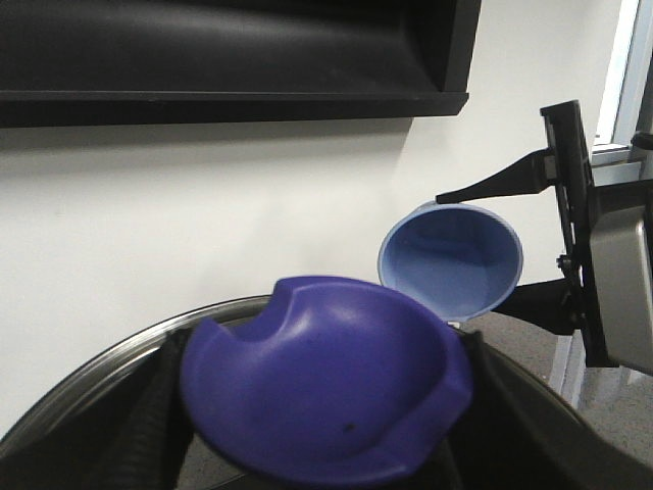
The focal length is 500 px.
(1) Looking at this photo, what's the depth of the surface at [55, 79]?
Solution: Approximately 32.3 cm.
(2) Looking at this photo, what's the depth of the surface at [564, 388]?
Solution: Approximately 57.4 cm.
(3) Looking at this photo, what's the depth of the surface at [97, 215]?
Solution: Approximately 41.0 cm.
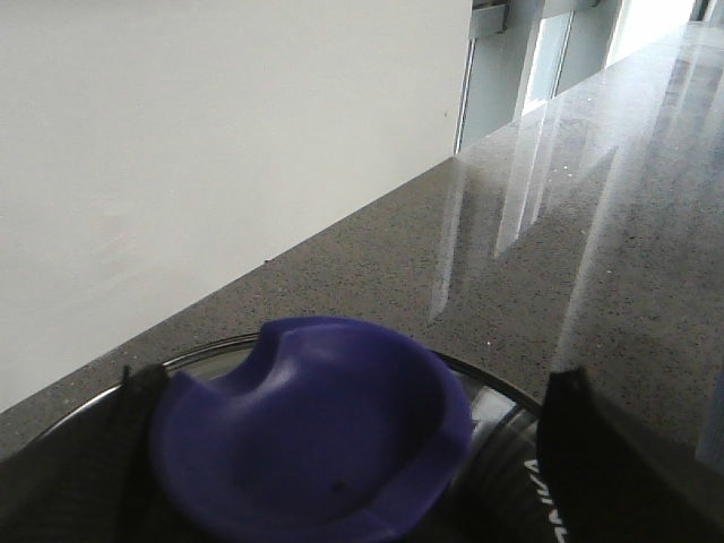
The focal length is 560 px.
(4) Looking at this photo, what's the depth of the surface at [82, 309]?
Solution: Approximately 36.5 cm.
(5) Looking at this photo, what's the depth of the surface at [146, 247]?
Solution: Approximately 38.9 cm.
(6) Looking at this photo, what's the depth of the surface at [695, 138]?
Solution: Approximately 83.3 cm.
